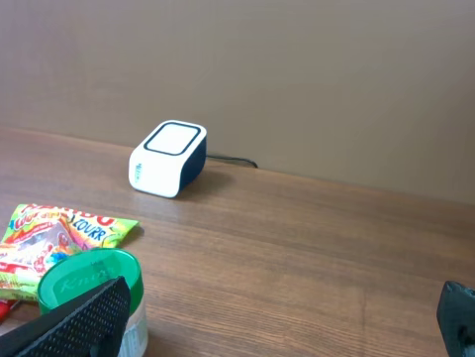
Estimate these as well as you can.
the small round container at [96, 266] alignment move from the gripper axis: Left by 0.140 m, down by 0.087 m.
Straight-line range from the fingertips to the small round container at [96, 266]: 0.200 m.
